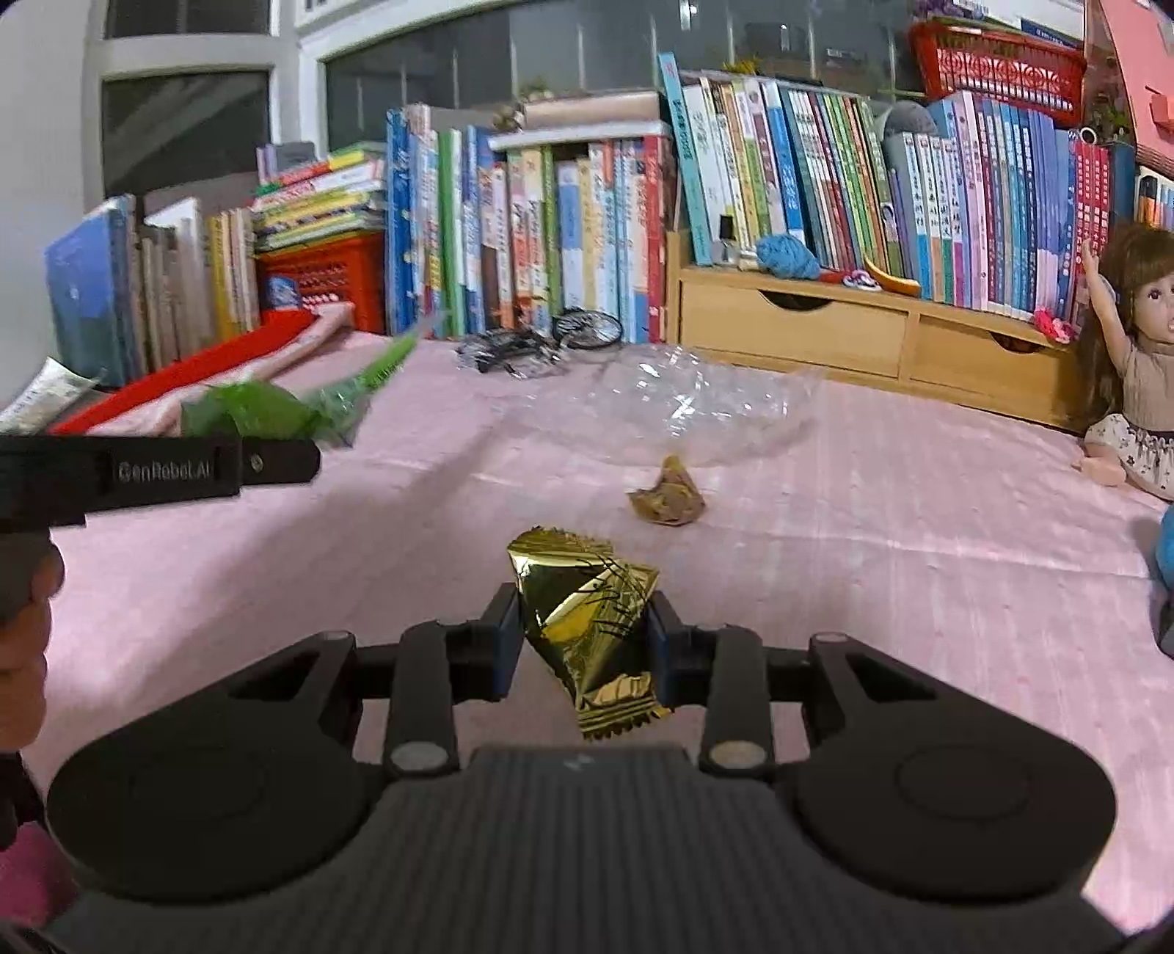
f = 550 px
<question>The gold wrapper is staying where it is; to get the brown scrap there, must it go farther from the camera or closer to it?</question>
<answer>closer</answer>
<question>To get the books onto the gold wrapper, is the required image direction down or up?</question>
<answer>down</answer>
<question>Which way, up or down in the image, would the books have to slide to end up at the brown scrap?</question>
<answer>down</answer>
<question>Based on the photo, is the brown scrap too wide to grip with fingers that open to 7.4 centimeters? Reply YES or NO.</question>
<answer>NO</answer>
